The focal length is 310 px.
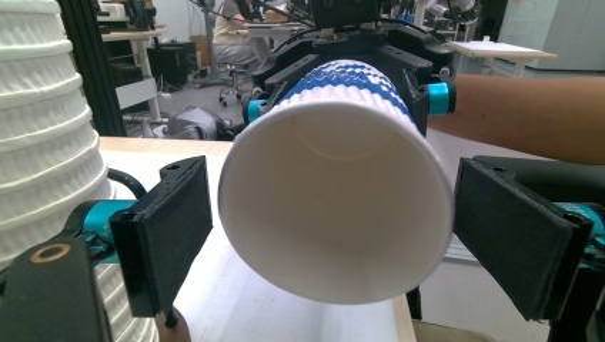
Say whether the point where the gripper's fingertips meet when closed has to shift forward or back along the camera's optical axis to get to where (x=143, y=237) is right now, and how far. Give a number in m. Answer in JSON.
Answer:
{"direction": "back", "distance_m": 0.047}

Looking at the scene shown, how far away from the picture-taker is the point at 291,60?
0.21 m

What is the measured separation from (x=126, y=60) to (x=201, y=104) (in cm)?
77.3

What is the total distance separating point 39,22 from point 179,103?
3.44 metres

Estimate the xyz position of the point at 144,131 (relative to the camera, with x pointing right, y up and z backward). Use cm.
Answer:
(-115.5, 28.6, -225.8)

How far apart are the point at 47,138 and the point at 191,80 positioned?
436.9 cm

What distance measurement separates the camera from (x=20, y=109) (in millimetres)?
106

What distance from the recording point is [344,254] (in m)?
0.13

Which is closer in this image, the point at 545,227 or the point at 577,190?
the point at 545,227

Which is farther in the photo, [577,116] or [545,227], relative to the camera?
[577,116]

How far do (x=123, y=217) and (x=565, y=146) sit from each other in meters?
0.37

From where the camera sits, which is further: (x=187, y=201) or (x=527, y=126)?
(x=527, y=126)

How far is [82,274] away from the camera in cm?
5.5

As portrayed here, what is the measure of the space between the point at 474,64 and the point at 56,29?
14.158 feet

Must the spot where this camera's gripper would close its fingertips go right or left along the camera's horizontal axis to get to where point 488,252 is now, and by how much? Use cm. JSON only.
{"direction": "right", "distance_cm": 4.1}

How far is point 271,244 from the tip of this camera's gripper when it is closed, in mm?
32

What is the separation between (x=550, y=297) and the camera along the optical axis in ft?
0.22

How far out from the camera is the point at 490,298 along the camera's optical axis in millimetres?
1027

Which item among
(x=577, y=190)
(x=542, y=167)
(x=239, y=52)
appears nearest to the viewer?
(x=577, y=190)

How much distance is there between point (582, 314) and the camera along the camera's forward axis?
2.69 inches

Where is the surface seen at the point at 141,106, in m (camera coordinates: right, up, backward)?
(-1.438, 0.580, -2.760)

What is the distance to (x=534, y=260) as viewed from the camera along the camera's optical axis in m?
0.07

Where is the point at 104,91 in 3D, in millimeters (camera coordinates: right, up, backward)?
(-787, 315, -1224)

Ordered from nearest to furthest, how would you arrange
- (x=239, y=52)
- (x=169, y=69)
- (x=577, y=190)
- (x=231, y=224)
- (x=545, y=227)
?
(x=545, y=227)
(x=231, y=224)
(x=577, y=190)
(x=239, y=52)
(x=169, y=69)

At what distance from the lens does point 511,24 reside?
4.20 meters

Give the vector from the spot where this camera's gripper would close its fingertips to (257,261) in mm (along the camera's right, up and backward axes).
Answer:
(-27, -27, -4)

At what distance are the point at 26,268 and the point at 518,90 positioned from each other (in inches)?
14.26
